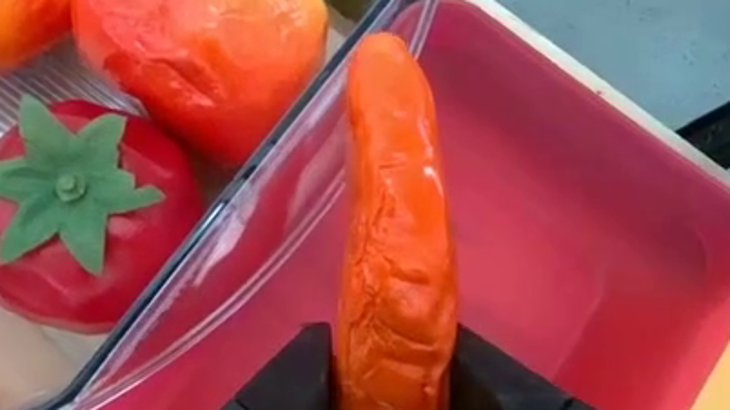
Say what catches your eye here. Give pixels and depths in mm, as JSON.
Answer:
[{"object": "red basket", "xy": [592, 265], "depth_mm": 230}, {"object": "tomato", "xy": [66, 209], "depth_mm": 145}, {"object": "red pepper", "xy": [200, 20], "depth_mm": 156}]

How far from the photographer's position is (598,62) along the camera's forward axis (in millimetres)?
1254

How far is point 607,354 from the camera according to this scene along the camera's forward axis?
0.205 metres

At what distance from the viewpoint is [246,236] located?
12.3cm

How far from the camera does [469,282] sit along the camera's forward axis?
0.222m

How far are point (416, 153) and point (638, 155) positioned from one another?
111 mm

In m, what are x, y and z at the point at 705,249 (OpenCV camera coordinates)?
(0.102, 0.014, 0.183)

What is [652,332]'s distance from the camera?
19.0cm

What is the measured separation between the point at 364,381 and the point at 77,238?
0.095m

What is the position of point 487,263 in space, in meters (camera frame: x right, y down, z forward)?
(0.045, 0.022, 0.224)

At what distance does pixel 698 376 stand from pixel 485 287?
76 mm

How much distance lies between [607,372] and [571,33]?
1.190 metres

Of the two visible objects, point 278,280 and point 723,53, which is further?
point 723,53

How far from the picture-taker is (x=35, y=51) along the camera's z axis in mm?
187

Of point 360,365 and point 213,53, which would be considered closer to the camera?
point 360,365

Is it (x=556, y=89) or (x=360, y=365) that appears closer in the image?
(x=360, y=365)

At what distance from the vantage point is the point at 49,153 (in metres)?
0.147

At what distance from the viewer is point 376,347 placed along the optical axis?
85mm
